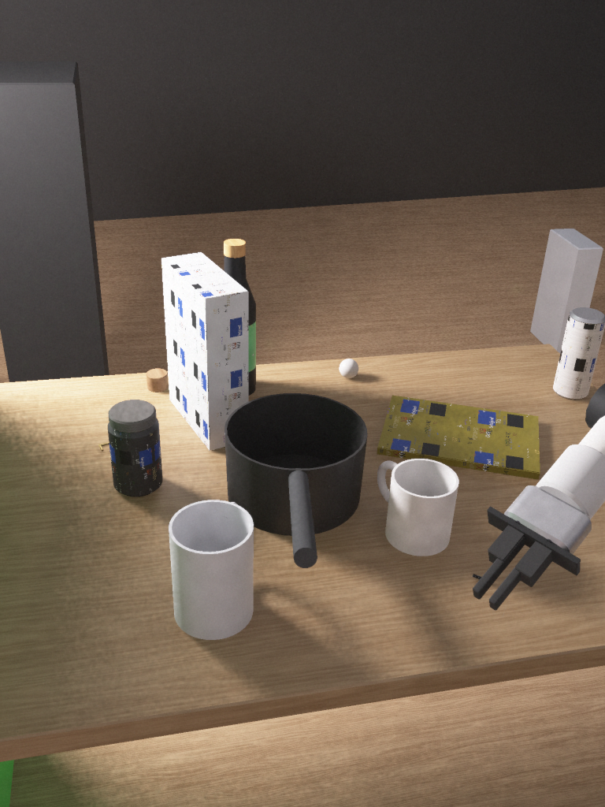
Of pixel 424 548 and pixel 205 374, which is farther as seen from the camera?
pixel 205 374

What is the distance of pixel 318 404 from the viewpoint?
1034 mm

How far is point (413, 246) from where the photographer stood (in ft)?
13.413

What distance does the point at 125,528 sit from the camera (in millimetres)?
941

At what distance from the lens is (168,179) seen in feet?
14.015

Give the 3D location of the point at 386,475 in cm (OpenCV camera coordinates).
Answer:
(10.9, 9.3, 104.9)

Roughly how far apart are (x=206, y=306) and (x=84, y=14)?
3390 millimetres

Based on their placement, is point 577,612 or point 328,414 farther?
point 328,414

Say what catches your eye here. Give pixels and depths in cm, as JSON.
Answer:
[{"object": "pot", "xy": [294, 445], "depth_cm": 107.0}, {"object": "jar", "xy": [135, 448], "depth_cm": 95.0}]

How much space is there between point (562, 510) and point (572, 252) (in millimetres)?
2346

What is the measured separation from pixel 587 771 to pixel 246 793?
0.655 m

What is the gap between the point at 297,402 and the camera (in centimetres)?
103.8

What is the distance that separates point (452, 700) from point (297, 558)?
111.2cm

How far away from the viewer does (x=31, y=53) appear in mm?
3782

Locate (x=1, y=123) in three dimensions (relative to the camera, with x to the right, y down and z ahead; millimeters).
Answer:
(-643, -598, 1727)

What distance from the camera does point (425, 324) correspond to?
3.288 meters

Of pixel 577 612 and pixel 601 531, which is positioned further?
pixel 601 531

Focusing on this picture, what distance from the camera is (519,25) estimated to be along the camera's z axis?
14.622ft
